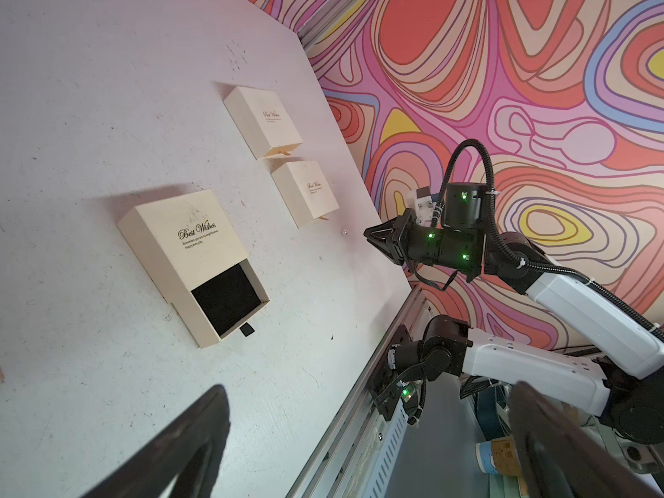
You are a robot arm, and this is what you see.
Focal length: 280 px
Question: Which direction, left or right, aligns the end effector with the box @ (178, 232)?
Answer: left

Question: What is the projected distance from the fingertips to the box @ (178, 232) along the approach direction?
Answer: 16.8cm

